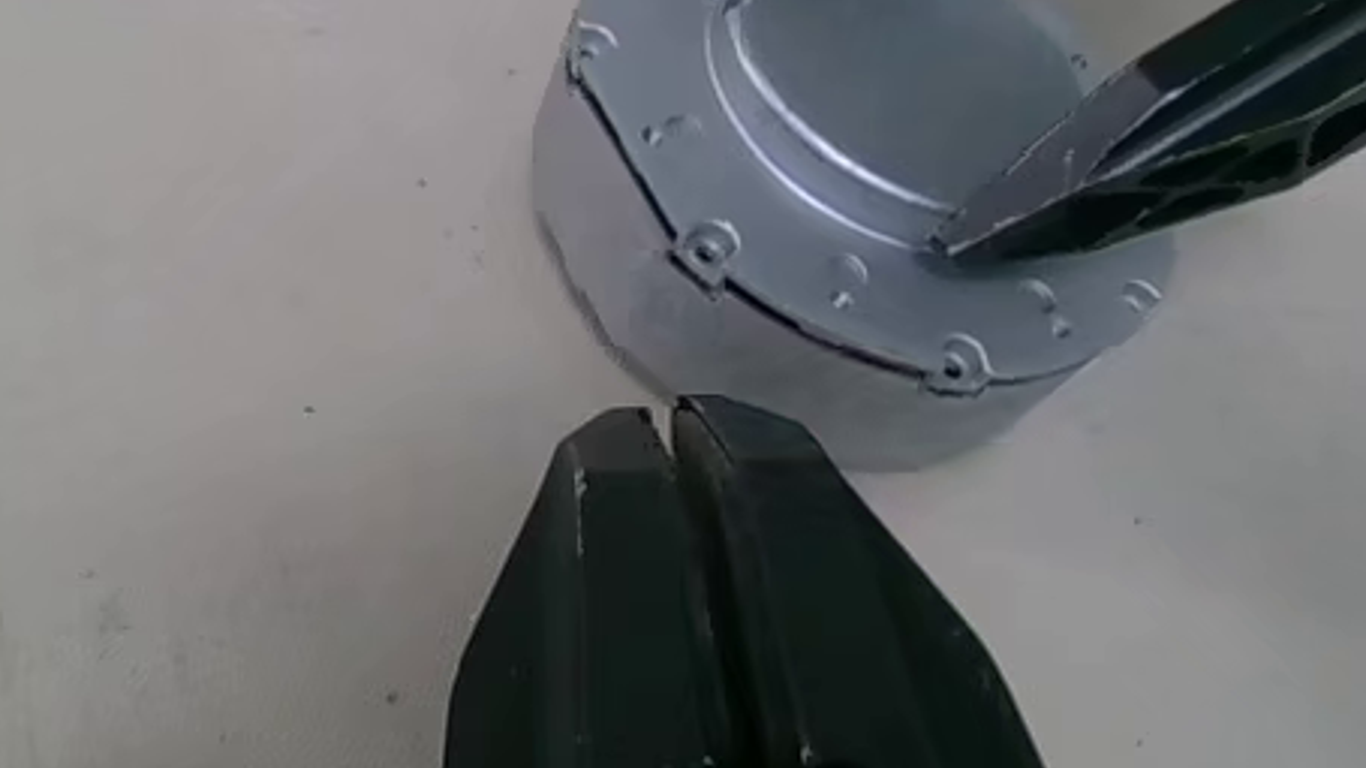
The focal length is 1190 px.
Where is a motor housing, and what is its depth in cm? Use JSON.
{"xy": [771, 365], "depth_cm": 14.8}
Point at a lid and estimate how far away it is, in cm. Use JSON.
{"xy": [865, 100], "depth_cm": 15.8}
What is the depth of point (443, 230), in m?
0.178
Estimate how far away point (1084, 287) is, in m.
0.153
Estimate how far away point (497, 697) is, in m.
0.067
